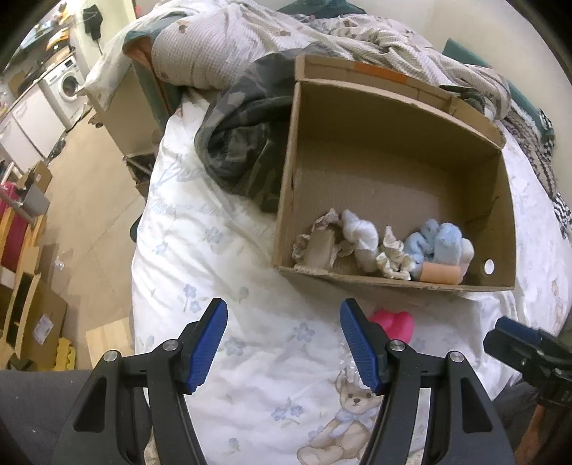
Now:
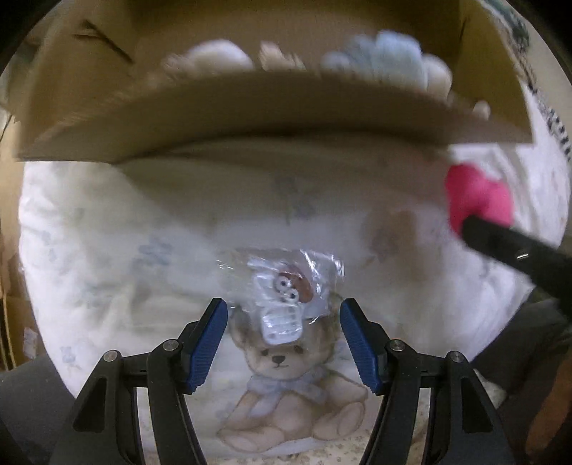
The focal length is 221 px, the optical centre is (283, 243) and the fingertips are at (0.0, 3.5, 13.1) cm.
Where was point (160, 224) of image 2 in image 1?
[310, 318]
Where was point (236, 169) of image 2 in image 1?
[356, 297]
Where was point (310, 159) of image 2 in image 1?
[393, 299]
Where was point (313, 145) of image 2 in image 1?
[396, 291]
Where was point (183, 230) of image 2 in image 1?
[322, 324]
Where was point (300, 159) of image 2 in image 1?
[388, 298]
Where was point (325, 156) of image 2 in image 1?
[400, 298]
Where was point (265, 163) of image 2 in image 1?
[371, 297]
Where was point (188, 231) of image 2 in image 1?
[325, 325]
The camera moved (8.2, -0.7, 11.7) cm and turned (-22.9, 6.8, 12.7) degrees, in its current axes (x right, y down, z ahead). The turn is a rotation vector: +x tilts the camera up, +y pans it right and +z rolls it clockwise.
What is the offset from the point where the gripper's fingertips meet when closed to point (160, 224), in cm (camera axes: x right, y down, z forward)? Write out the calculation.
Match in image 1: (310, 318)
Lens distortion: too large to triangulate
Estimated depth ≈ 11.9 cm
Right of the camera ≈ -7.5 cm
Down from the camera ≈ -1.2 cm
From the fingertips = (right, down, depth) − fingertips = (-7.5, -1.2, 11.9) − (0.0, 3.5, 13.1) = (-7.5, -4.7, -1.2) cm
Is that point where the fingertips would close? no
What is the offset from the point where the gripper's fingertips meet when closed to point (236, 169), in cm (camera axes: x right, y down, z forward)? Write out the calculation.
Match in image 1: (356, 297)
Lens distortion: too large to triangulate
Estimated depth ≈ 12.2 cm
Right of the camera ≈ -2.8 cm
Down from the camera ≈ -4.4 cm
From the fingertips = (right, down, depth) − fingertips = (-2.8, -4.4, 12.2) − (0.0, 3.5, 13.1) = (-2.8, -7.9, -0.9) cm
Is that point where the fingertips would close? no
